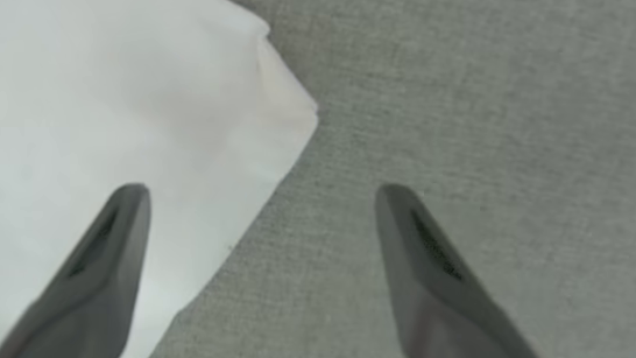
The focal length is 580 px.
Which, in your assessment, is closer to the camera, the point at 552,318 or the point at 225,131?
the point at 225,131

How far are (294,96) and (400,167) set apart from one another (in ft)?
0.119

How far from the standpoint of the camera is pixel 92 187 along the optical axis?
13.9 centimetres

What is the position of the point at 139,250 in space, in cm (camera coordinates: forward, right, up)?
(9.6, -3.1, -1.2)

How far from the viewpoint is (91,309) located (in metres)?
0.078

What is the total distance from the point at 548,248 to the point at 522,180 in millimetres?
27

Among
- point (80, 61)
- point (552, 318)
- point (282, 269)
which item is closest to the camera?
point (80, 61)

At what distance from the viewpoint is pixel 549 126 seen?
0.543 ft

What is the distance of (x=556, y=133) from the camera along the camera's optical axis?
0.167m

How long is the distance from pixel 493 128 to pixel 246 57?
71 millimetres

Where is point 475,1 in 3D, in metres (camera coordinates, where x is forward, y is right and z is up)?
(0.147, 0.039, 0.045)

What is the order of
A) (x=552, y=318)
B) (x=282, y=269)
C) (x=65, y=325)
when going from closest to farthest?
1. (x=65, y=325)
2. (x=282, y=269)
3. (x=552, y=318)

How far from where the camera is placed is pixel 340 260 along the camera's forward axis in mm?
165

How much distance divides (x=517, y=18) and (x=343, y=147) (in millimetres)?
55

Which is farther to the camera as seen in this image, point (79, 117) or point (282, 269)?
point (282, 269)

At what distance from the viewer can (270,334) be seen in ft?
0.553

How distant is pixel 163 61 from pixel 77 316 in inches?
2.85

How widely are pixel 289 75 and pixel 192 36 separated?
0.084 feet

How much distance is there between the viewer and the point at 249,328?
0.545 feet

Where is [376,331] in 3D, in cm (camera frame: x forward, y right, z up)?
(17.7, 1.7, -4.7)

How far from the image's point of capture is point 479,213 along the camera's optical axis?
0.170m

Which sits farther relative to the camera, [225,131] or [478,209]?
[478,209]

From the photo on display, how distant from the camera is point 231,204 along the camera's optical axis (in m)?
0.150
